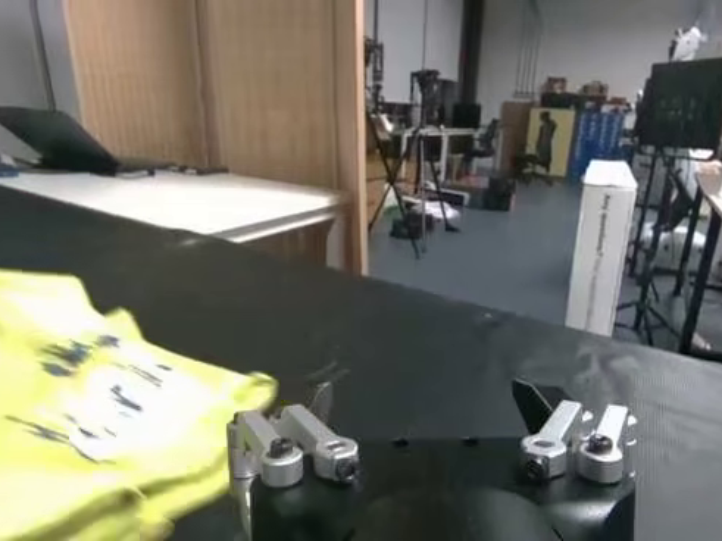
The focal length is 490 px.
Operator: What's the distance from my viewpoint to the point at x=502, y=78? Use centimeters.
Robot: 639 centimeters.
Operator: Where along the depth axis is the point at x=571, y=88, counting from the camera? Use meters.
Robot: 6.07 meters.
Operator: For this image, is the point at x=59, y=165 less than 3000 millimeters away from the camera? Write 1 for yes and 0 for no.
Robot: 1
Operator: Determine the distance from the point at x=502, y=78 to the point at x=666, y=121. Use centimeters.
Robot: 496 centimeters.
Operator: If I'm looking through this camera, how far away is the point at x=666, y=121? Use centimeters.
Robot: 189 centimeters.
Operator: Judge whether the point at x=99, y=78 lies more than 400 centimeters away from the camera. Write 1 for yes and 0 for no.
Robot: 0
